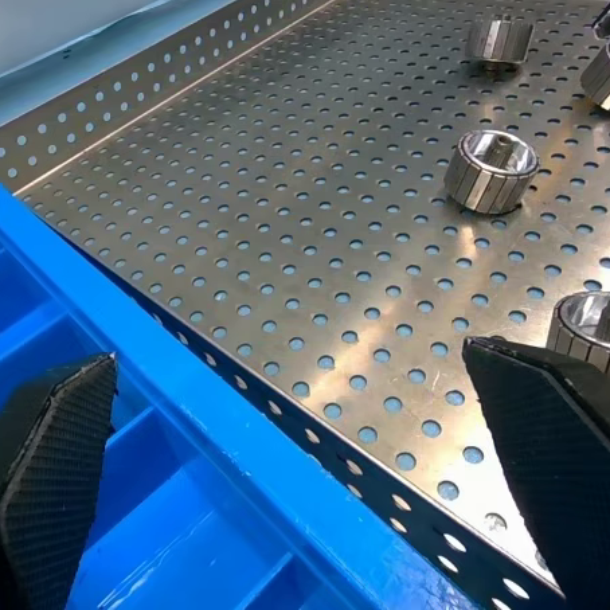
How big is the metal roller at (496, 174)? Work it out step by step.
True size ≈ 4.3 cm
Endpoints: (454, 153), (526, 189)
Size in the image = sqrt((526 - 454)^2 + (189 - 153)^2) = 80 px
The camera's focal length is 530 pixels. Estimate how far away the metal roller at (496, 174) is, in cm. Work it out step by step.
Depth = focal length * true size / size in the image = 530 * 4.3 / 80 = 28.5 cm
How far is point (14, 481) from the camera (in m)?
0.065
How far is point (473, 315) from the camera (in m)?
0.258
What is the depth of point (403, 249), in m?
0.295
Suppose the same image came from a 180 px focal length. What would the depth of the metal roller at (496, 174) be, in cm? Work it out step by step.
Depth = focal length * true size / size in the image = 180 * 4.3 / 80 = 9.7 cm
